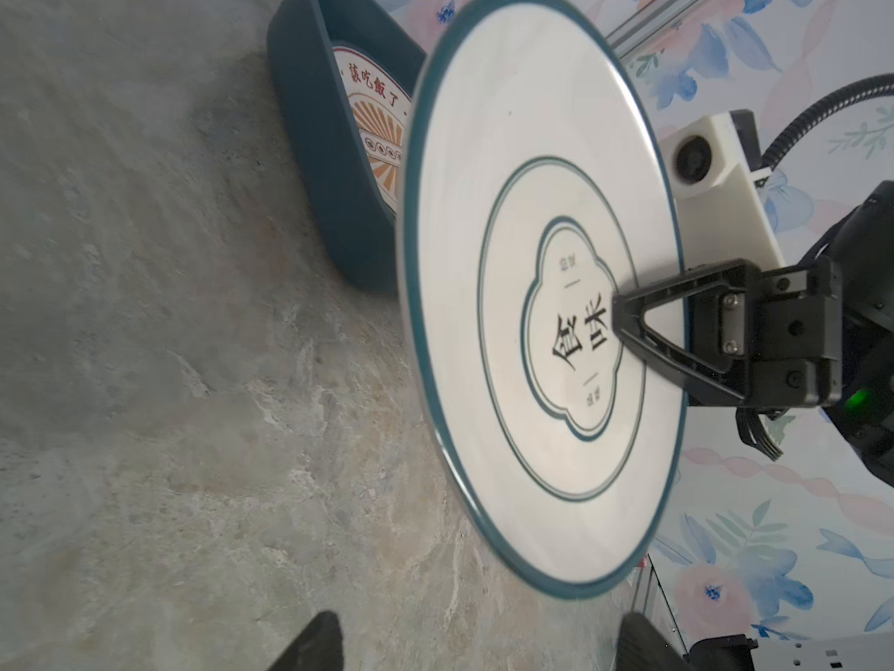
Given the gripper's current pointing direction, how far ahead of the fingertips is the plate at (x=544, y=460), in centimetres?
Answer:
About 5.6 cm
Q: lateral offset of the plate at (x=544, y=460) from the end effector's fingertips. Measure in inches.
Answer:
0.8 in to the right
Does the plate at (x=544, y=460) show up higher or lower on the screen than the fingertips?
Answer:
Higher
